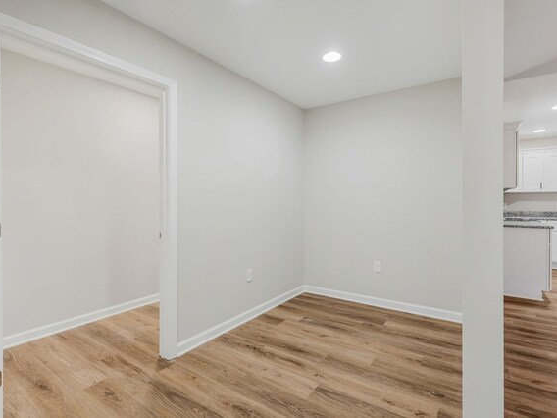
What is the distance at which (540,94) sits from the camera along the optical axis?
346cm

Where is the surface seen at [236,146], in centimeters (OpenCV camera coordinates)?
(-42, -63, 302)

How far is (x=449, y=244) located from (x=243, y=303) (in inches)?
87.7

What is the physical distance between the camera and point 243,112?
10.2ft

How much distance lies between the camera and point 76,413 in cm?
173

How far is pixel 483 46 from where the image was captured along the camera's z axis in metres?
1.30

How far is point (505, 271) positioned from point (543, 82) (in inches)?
89.2

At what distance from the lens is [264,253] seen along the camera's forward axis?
3.42 metres

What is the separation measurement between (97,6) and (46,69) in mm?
1337

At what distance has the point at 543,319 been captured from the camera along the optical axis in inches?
122

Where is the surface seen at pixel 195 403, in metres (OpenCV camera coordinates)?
(-0.51, 1.19, 1.82)

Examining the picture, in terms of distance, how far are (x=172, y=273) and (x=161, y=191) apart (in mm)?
641

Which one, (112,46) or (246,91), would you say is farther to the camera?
(246,91)

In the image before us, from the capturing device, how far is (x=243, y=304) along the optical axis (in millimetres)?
3116

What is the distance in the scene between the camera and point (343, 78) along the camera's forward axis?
3.09 m

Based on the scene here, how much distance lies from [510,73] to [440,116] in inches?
29.1

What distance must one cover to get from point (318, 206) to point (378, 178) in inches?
33.9

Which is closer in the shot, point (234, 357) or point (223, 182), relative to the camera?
point (234, 357)

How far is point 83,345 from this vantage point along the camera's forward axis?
254cm

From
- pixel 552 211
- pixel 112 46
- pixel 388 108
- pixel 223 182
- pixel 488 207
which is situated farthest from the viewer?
pixel 552 211

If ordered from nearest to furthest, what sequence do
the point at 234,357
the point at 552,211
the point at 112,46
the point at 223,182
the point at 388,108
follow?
1. the point at 112,46
2. the point at 234,357
3. the point at 223,182
4. the point at 388,108
5. the point at 552,211

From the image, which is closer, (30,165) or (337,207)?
(30,165)

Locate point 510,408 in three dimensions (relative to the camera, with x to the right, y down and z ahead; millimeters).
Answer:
(1372, 1181, 1776)
